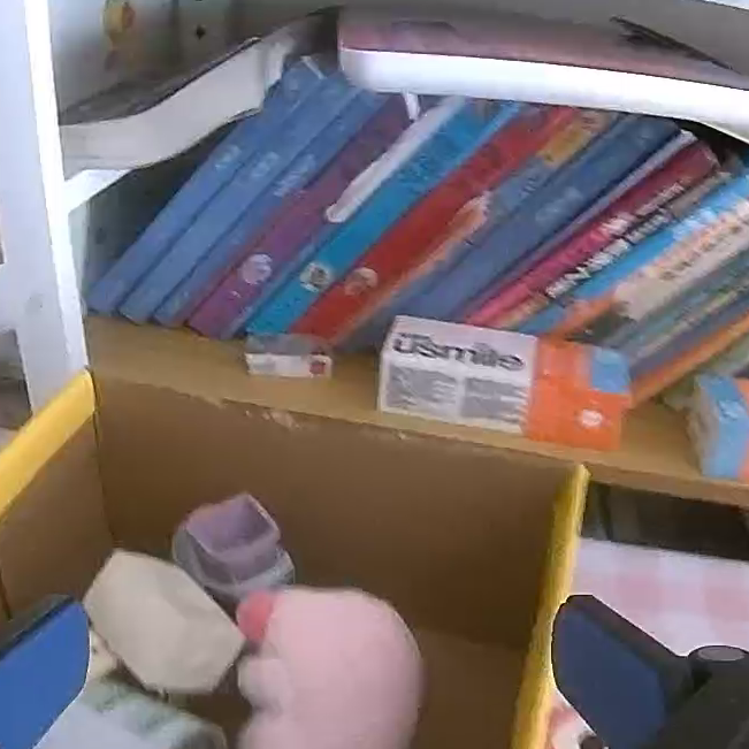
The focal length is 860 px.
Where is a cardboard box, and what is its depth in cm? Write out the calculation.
Location: (449, 372)
Edges: (381, 361), (629, 404)
Apparent size = sqrt((629 - 381)**2 + (404 - 361)**2) = 252 px
Real size ~ 14.6 cm
Distance from the camera = focal length * real size / apparent size = 860 * 14.6 / 252 = 49.8 cm
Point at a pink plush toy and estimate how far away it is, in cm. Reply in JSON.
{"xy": [328, 673], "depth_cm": 31.1}
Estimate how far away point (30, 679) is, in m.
0.11
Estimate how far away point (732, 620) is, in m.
0.42
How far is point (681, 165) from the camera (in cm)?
44.1
